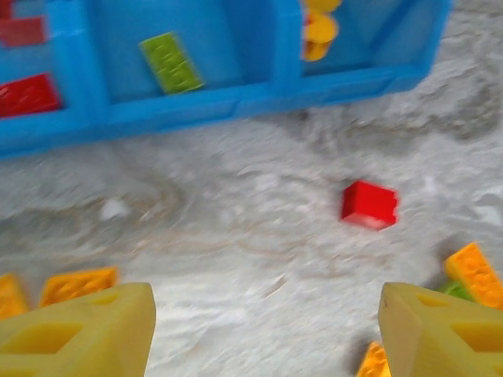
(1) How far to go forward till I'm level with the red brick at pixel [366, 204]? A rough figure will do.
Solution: 201 millimeters
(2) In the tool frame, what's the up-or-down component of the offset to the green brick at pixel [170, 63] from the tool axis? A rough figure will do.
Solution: 12 millimeters up
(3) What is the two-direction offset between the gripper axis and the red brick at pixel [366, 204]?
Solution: 86 millimeters to the right, 94 millimeters down
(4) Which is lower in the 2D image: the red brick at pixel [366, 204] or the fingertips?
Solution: the fingertips
